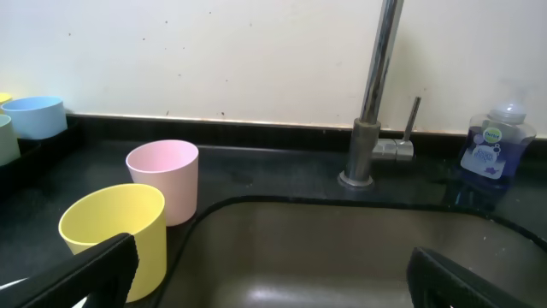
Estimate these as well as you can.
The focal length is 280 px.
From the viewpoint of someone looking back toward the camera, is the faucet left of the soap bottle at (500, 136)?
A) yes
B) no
B) no
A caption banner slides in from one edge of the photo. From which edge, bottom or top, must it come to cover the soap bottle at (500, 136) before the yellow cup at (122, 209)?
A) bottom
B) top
B) top
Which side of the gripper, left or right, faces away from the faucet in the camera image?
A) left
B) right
A) left
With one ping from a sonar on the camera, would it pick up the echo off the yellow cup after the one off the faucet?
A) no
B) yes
A) no
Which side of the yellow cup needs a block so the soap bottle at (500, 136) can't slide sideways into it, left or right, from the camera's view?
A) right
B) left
A) right
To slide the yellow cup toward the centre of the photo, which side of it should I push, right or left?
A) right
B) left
B) left
